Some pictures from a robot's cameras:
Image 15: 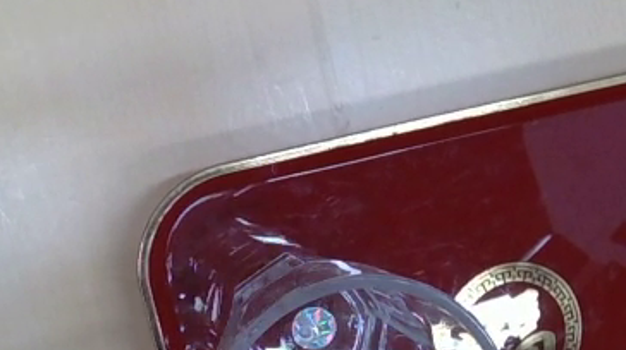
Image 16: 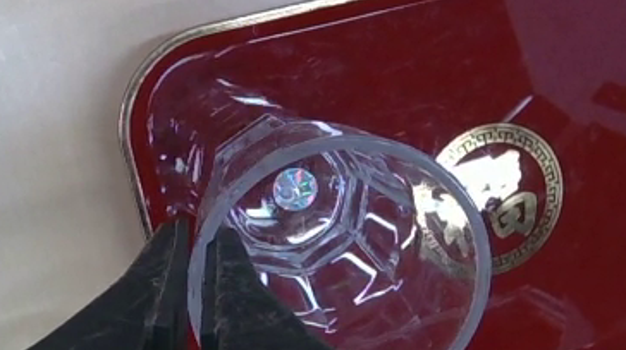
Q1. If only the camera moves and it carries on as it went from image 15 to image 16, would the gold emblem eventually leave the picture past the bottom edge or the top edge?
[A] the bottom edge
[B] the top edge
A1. [B]

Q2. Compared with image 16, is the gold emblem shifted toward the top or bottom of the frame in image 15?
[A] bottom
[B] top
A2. [A]

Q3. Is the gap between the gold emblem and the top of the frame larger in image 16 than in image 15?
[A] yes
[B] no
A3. [B]

